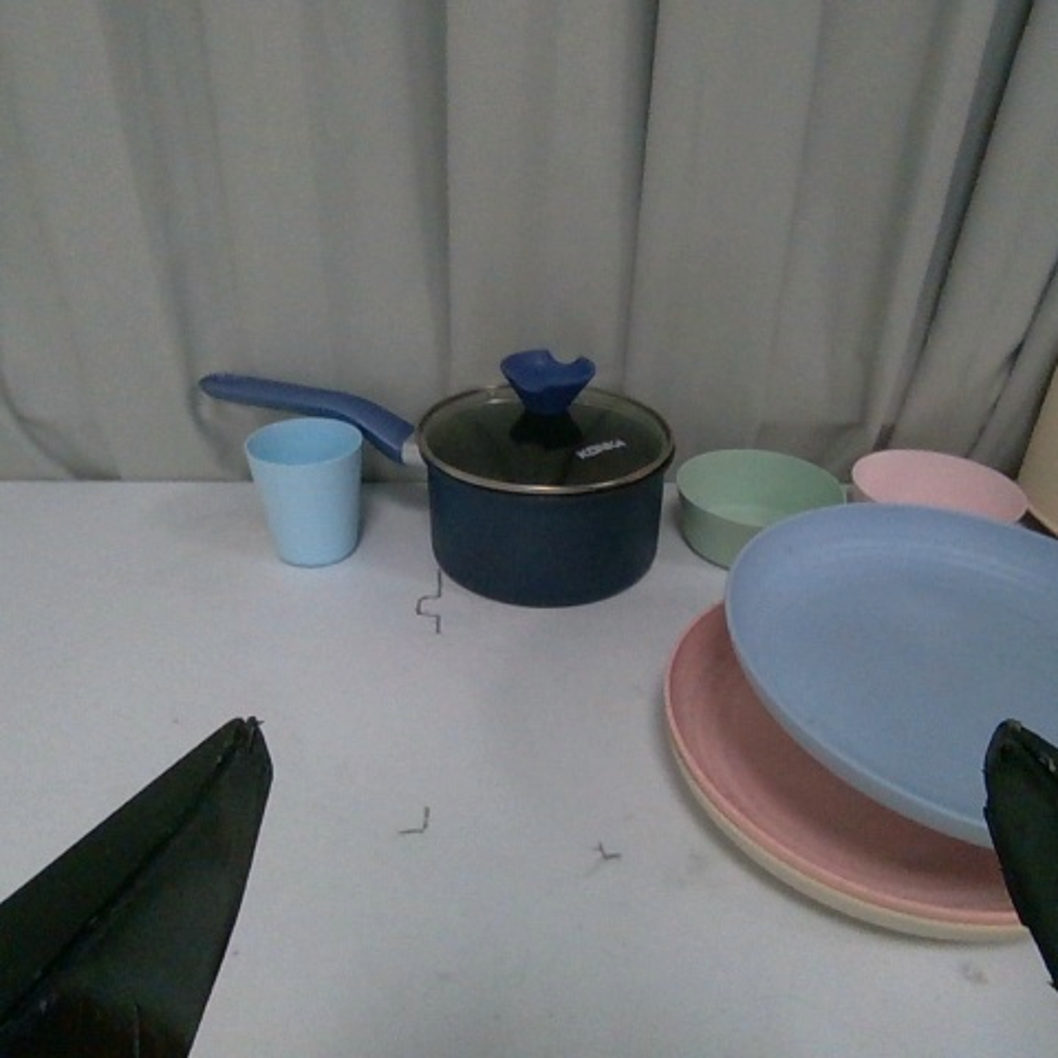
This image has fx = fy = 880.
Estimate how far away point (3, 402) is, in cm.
65.0
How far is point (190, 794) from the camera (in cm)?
8.4
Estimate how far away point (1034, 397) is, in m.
0.68
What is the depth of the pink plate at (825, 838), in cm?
39.3
